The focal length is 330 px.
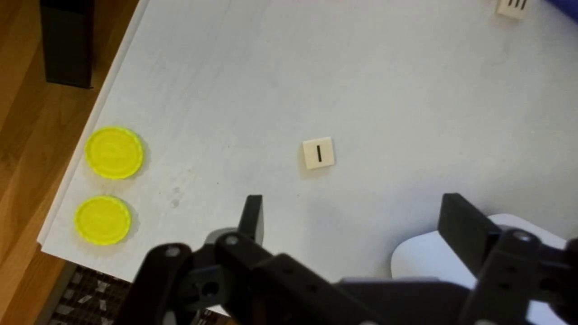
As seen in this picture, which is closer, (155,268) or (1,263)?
(155,268)

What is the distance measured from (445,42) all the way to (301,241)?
16.2cm

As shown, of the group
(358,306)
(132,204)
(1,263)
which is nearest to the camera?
(358,306)

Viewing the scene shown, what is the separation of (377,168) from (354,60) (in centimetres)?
7.3

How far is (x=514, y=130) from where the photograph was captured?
23.5 centimetres

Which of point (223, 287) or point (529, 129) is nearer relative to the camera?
point (223, 287)

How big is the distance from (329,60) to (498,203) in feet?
0.549

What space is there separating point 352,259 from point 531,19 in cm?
20.1

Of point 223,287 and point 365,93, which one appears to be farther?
point 365,93

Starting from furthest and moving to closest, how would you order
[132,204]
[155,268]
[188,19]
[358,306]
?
[132,204] > [188,19] > [155,268] > [358,306]

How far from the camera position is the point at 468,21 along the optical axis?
210mm

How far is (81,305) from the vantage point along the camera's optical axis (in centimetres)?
95.6

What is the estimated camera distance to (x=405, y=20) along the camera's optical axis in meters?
0.205

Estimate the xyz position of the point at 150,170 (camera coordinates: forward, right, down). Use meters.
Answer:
(0.205, -0.087, 0.004)

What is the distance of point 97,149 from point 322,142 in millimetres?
136

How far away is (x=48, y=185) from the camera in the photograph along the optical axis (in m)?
0.841

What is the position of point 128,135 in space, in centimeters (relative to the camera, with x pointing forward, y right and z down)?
(19.4, -9.5, -1.7)

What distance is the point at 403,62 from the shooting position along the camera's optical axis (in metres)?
0.211

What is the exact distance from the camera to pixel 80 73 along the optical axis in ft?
2.160

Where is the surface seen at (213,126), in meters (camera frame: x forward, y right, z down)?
(0.204, -0.048, -0.023)

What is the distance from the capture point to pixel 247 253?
0.349 feet

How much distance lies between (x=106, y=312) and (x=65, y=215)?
0.960 metres

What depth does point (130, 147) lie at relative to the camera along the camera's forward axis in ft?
0.644
